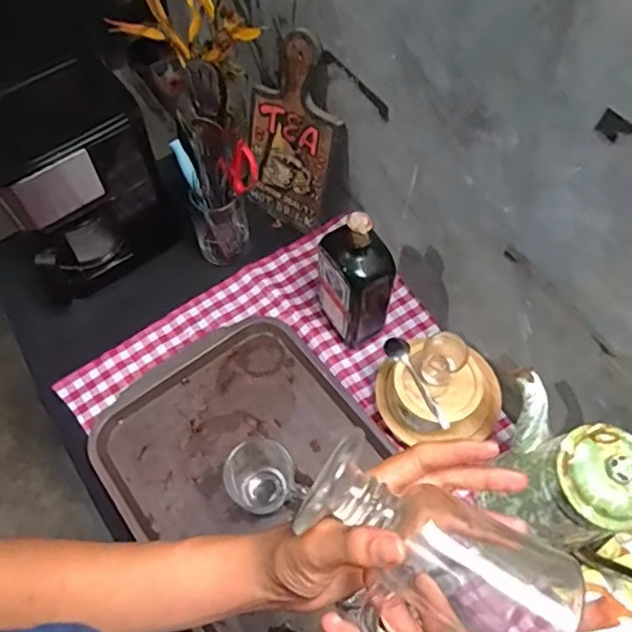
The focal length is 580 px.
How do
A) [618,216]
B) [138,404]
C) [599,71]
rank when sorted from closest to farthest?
[599,71]
[618,216]
[138,404]

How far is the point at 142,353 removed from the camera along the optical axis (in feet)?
2.62

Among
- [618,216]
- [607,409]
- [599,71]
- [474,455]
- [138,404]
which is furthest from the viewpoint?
[138,404]

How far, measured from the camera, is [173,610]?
35.9cm

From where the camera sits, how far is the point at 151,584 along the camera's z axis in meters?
0.36

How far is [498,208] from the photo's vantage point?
1.962 ft

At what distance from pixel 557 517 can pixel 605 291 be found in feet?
0.72

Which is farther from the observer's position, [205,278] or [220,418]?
[205,278]

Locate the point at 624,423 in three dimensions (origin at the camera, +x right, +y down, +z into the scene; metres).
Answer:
(0.312, 0.108, 0.586)

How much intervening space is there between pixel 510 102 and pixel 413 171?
193 millimetres

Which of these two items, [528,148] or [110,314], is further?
[110,314]

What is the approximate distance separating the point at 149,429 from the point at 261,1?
588 millimetres

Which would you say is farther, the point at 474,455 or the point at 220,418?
the point at 220,418

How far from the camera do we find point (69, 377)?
0.79 meters

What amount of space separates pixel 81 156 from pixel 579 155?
51.7 cm

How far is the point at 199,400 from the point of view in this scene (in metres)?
0.77

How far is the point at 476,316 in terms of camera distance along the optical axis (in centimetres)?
74.4

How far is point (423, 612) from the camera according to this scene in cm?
33.3

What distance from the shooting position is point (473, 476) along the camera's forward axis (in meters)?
0.36

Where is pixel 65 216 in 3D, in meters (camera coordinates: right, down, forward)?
(-0.313, -0.125, 0.724)

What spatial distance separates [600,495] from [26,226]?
0.69 metres

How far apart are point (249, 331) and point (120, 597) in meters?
0.49

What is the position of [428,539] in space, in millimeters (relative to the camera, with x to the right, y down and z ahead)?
(61, 122, 315)
